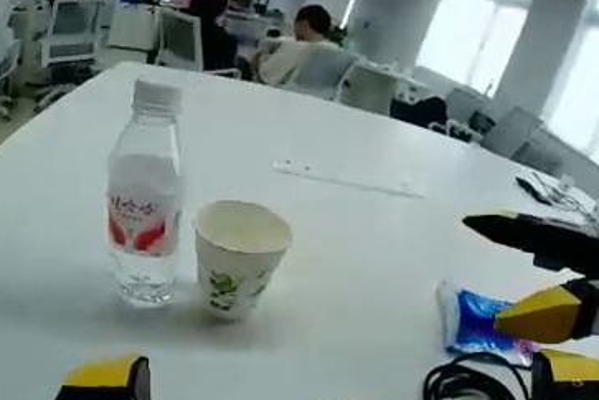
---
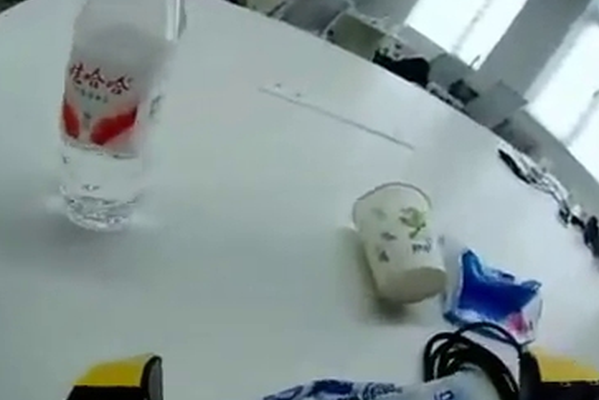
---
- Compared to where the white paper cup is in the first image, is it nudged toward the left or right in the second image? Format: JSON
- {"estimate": "right"}
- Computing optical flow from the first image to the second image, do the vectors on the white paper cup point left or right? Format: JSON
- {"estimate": "right"}
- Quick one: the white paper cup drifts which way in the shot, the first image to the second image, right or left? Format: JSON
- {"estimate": "right"}
